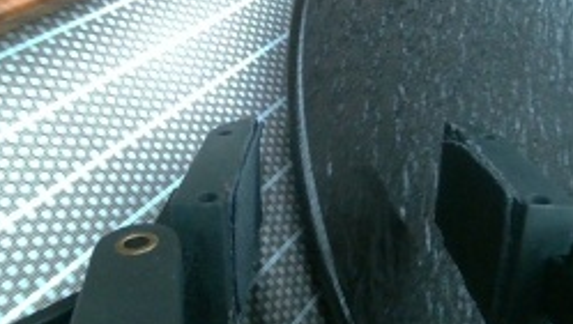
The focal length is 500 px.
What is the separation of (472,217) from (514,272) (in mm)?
14

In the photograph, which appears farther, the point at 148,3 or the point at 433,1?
the point at 433,1

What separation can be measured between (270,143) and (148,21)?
3.8 centimetres

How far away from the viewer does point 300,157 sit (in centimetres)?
8.7

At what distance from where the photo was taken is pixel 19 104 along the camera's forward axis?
9.1 centimetres

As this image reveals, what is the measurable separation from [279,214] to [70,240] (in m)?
0.043

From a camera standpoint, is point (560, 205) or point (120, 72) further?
point (120, 72)

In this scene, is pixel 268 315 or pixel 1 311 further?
pixel 268 315

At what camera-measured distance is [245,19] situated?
0.406 feet

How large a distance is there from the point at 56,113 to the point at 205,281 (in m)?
0.046

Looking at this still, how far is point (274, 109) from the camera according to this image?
120mm

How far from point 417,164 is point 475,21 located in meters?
0.064

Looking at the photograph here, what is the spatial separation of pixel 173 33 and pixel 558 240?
0.087 m

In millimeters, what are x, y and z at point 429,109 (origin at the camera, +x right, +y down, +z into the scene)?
(38, -14, 131)

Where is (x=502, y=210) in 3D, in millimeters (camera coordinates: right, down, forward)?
(32, 7, 73)

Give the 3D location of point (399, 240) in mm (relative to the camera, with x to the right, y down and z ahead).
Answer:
(23, 16, 103)

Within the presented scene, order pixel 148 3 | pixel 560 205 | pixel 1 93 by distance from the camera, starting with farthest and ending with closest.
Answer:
pixel 148 3 > pixel 1 93 > pixel 560 205

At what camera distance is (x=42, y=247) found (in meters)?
0.086

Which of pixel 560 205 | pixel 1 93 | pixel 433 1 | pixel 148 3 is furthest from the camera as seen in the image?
pixel 433 1

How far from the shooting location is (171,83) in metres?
0.108

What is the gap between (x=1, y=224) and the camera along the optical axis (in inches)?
3.30

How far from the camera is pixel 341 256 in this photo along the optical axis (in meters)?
0.089

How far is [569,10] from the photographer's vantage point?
186 millimetres
